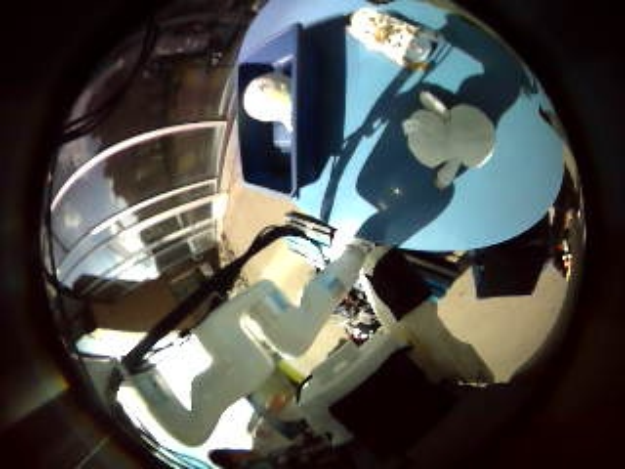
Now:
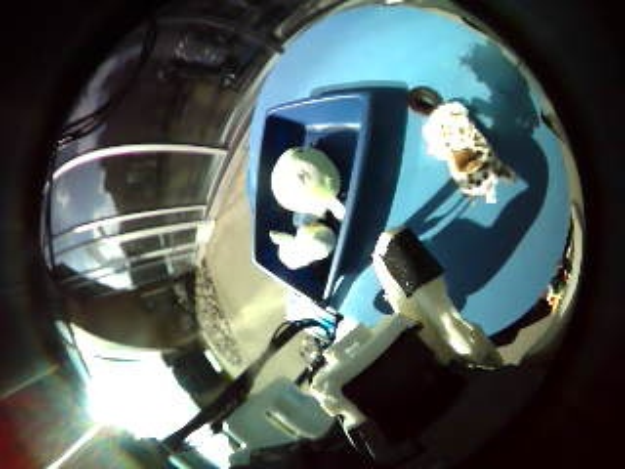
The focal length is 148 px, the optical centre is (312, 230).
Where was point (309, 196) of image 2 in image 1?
[269, 100]
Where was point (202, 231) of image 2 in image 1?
[217, 205]
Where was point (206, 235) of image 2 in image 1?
[221, 208]
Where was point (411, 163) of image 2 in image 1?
[354, 60]
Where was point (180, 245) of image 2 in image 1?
[198, 222]
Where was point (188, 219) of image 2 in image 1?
[202, 195]
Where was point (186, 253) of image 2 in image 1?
[205, 229]
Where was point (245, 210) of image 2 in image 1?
hidden
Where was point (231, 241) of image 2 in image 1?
[245, 208]
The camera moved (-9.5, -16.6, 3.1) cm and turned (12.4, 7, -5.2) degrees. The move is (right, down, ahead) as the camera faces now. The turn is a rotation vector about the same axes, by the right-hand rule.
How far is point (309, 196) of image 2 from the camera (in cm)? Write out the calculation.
Match in image 1: (269, 100)
Lens distortion: too large to triangulate
Depth ≈ 25.0 cm
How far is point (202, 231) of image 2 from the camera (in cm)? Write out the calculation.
Match in image 1: (217, 205)
Lens distortion: too large to triangulate
Depth ≈ 249.1 cm
